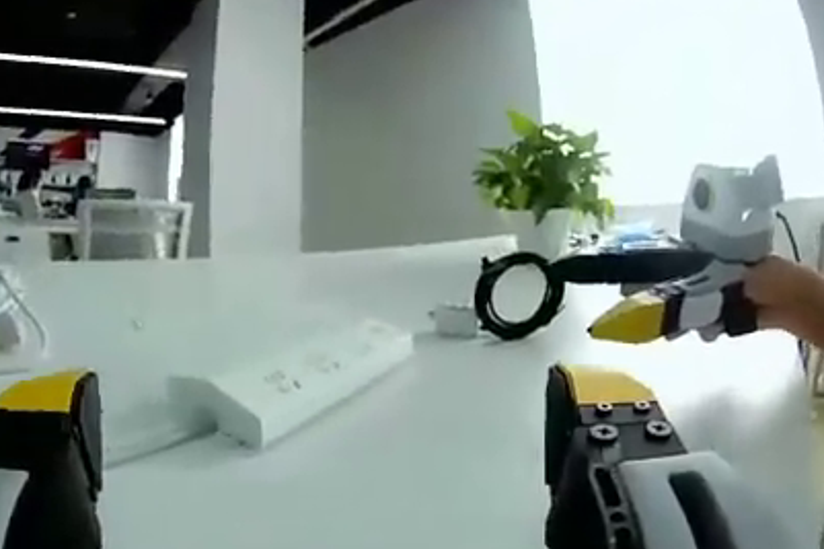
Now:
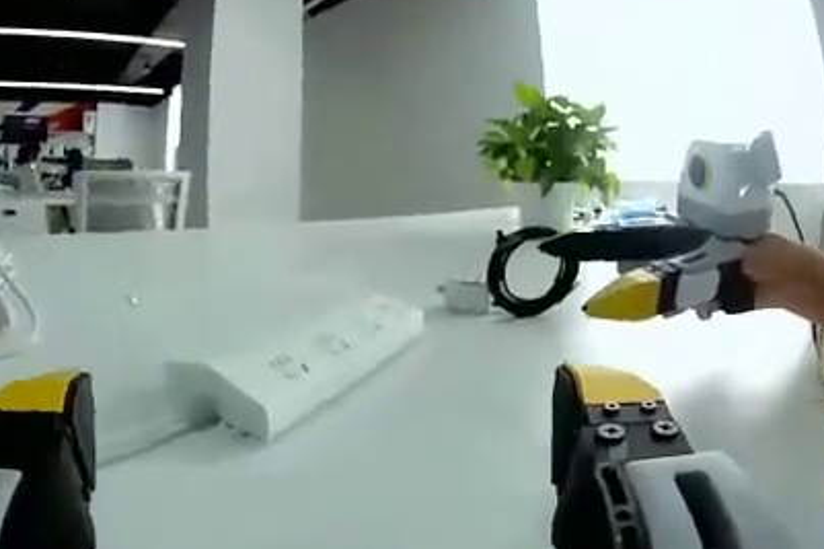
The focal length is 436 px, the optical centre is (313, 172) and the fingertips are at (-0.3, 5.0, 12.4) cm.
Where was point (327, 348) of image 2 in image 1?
[319, 367]
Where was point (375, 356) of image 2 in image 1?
[365, 375]
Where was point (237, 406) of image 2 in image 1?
[233, 416]
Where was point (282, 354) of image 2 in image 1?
[276, 371]
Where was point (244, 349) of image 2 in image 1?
[241, 366]
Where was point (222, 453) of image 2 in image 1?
[219, 459]
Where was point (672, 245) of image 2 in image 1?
[675, 268]
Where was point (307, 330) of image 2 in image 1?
[300, 349]
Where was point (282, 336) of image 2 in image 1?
[277, 354]
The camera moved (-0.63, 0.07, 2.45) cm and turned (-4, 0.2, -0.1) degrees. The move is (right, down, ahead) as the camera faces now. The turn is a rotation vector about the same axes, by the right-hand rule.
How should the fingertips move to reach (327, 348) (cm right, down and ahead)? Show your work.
In image 1: (319, 367)
Lens distortion: too large to triangulate
Estimated depth ≈ 27.7 cm
Right of the camera ≈ 1.0 cm
Down from the camera ≈ 11.8 cm
From the fingertips = (right, down, depth) − fingertips = (1.0, 11.8, 27.7) − (-0.3, 5.0, 12.4) = (1.3, 6.8, 15.3) cm
Would closing now pinch that exact spot? no
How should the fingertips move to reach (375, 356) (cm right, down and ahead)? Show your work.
In image 1: (365, 375)
Lens distortion: too large to triangulate
Estimated depth ≈ 29.4 cm
Right of the camera ≈ 4.5 cm
Down from the camera ≈ 13.3 cm
From the fingertips = (right, down, depth) − fingertips = (4.5, 13.3, 29.4) − (-0.3, 5.0, 12.4) = (4.8, 8.3, 17.0) cm
Would closing now pinch that exact spot? no
